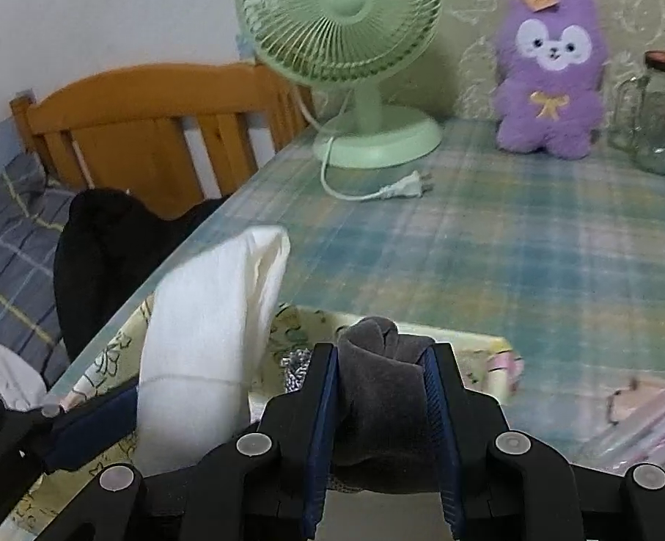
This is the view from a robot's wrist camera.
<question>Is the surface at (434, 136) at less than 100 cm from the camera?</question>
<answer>Yes</answer>
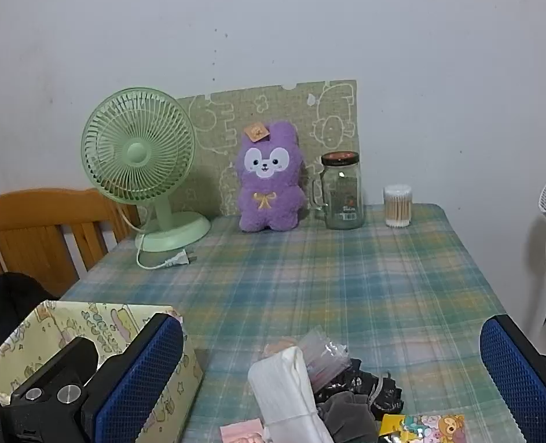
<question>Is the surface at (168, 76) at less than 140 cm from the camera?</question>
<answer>Yes</answer>
